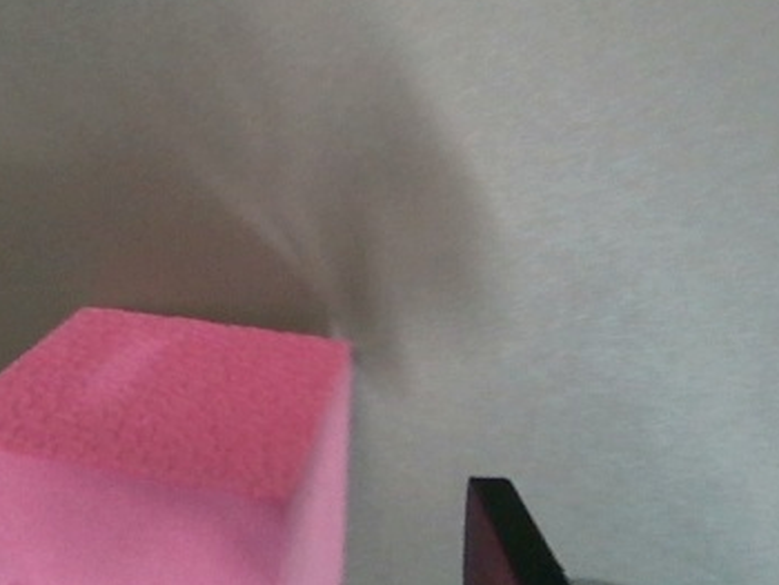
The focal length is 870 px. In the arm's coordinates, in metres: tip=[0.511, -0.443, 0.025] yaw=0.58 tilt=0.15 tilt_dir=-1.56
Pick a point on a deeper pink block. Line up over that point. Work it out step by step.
Deeper pink block: pixel (150, 519)
Spot straight below the gripper: (213, 520)
Error right in the image ~ -0.006 m
Error up in the image ~ 0.017 m
Image right, in the arm's axes = (cos(yaw), sin(yaw)) = (cos(0.58), sin(0.58)) = (0.836, 0.548)
Image up, in the arm's axes = (-sin(yaw), cos(yaw)) = (-0.548, 0.836)
Move = error right * image right + error up * image up = -0.006 * (0.836, 0.548) + 0.017 * (-0.548, 0.836) = (-0.014, 0.011) m
Target = tip + move = (0.511, -0.443) + (-0.014, 0.011) = (0.497, -0.432) m
Length of the move = sqrt((-0.014)**2 + 0.011**2) = 0.018 m
Lined up before the move (within 0.02 m)? 0.018 < 0.02, so yes
